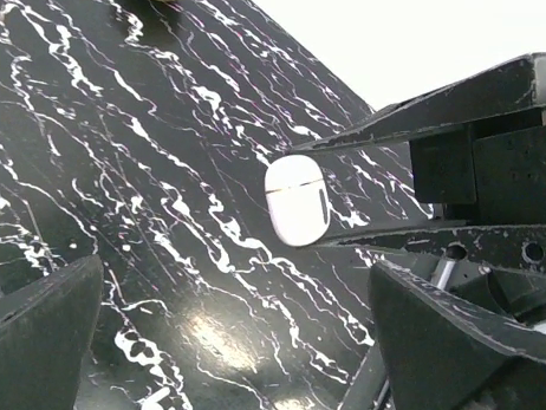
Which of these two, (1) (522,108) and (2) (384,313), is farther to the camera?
(1) (522,108)

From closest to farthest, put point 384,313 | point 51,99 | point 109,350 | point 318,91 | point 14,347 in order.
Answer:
point 14,347 → point 384,313 → point 109,350 → point 51,99 → point 318,91

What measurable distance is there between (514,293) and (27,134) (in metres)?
0.538

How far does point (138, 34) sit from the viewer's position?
60.7cm

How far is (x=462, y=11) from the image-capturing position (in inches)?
27.79

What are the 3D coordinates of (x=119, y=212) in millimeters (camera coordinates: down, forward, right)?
(7, 450, -153)

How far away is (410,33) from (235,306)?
1.788 feet

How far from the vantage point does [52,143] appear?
0.453 m

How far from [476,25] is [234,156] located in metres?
0.430

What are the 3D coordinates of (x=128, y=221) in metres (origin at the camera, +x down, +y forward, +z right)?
(0.016, 0.448, -0.144)

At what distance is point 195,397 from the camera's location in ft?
1.276

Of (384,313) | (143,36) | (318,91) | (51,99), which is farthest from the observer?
(318,91)

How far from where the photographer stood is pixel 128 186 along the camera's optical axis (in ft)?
1.545

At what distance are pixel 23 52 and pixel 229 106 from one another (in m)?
0.255

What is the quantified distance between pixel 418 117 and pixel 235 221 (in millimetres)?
320

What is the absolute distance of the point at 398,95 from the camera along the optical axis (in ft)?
2.680

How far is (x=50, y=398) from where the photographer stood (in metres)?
0.106

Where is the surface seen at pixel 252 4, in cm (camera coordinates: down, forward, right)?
(-34.3, 78.8, -3.6)

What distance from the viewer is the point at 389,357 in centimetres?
13.2

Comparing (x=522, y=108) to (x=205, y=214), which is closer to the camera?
(x=522, y=108)

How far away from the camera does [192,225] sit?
483mm

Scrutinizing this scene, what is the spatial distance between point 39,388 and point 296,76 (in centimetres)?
68.2

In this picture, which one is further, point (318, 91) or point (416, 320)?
point (318, 91)
